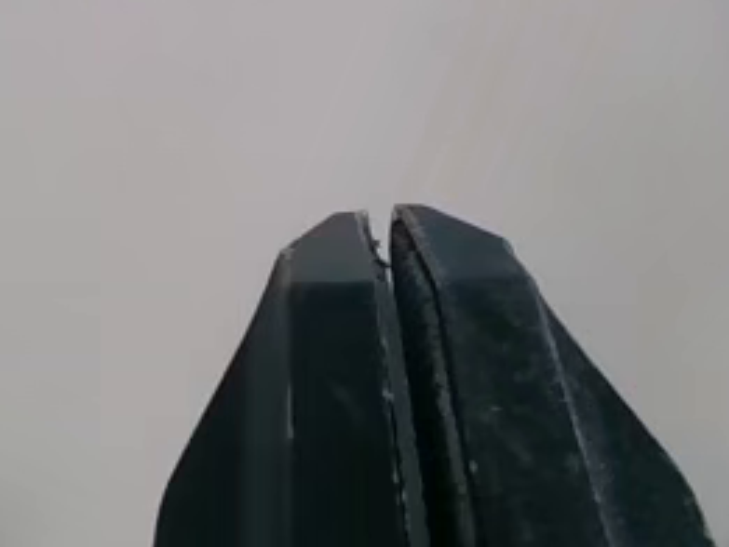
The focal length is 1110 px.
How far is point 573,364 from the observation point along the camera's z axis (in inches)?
2.88

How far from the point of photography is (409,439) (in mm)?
70

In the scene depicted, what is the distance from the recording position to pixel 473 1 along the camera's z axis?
0.292m

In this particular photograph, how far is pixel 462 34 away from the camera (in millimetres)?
285

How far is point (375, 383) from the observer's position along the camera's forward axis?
0.231 feet

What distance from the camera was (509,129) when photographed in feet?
0.868

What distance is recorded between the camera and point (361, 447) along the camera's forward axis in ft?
0.216
